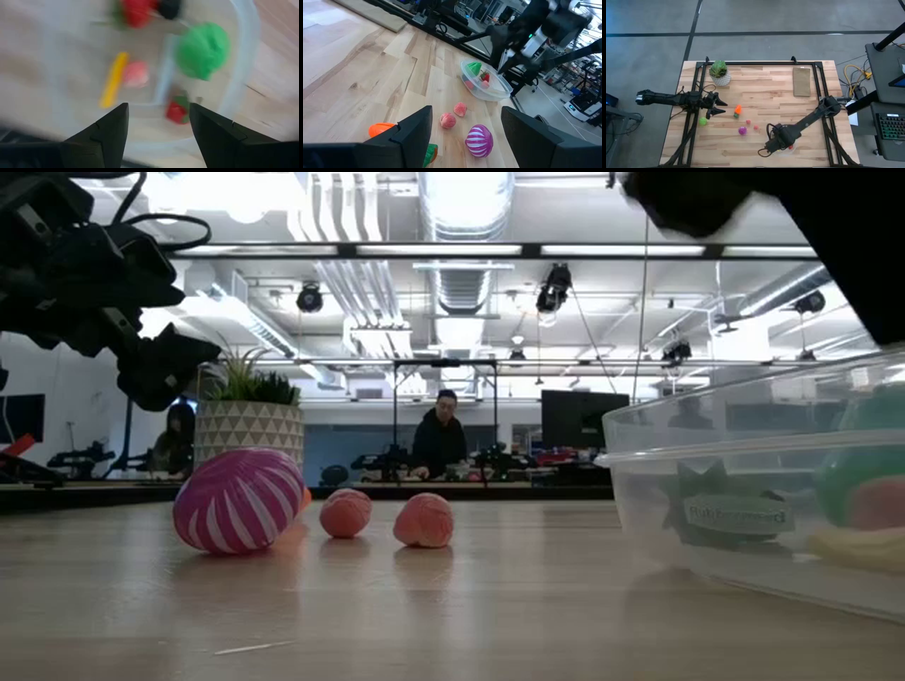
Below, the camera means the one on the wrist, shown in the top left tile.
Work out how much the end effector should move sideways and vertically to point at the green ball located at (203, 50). right 0.042 metres, up 0.034 metres
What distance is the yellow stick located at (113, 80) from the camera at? 0.177 metres
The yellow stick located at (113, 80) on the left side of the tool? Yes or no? yes
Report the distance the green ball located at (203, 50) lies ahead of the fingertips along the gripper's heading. 0.052 metres
